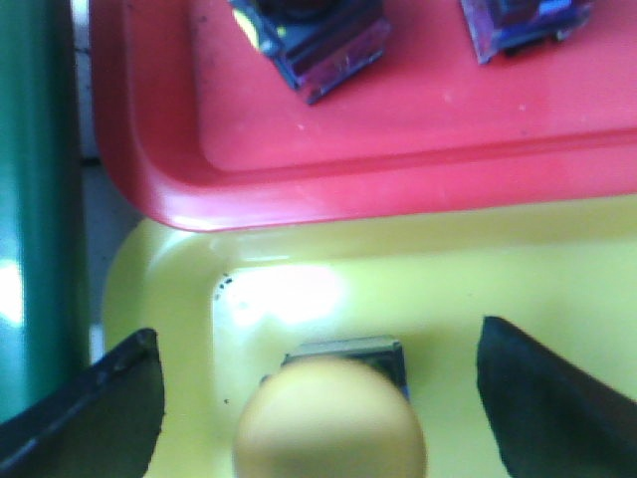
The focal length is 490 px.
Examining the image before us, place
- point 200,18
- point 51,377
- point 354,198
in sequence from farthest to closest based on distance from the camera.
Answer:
point 200,18, point 354,198, point 51,377

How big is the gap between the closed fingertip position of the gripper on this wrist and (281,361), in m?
0.059

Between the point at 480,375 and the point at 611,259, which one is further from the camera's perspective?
the point at 611,259

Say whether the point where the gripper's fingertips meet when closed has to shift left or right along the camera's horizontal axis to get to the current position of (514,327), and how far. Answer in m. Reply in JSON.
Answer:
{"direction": "right", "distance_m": 0.040}

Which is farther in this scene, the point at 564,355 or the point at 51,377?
the point at 564,355

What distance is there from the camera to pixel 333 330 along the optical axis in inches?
6.69

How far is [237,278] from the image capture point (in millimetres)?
174

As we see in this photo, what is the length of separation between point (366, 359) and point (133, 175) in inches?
3.48

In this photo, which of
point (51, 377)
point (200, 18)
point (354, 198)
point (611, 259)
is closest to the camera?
point (51, 377)

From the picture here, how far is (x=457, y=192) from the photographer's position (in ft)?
0.451

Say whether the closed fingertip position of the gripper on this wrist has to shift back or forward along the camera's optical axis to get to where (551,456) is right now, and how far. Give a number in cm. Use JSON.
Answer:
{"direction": "back", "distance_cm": 3.2}

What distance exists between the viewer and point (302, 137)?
175 millimetres

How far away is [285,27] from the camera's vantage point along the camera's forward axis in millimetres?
135

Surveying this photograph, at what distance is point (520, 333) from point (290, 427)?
0.051 meters

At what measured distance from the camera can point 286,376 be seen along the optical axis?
0.098m

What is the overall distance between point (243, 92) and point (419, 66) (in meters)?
0.063

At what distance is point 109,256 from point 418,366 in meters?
0.114

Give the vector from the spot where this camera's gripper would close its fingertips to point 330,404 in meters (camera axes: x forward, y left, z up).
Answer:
(-0.023, 0.000, -0.002)

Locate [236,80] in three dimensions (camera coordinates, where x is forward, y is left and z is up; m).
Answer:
(0.180, 0.029, 0.054)

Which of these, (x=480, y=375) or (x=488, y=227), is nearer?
(x=480, y=375)

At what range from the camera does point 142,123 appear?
0.496 feet

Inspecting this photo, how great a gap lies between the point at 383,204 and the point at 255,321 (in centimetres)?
6.6

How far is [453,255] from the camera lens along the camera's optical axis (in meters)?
0.166

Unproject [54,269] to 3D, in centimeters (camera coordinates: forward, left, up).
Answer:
(11.6, 6.1, -1.0)

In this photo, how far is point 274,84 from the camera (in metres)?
0.178

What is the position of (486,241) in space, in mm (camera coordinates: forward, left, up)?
(160, -56, -4)

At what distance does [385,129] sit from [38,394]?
12.8 cm
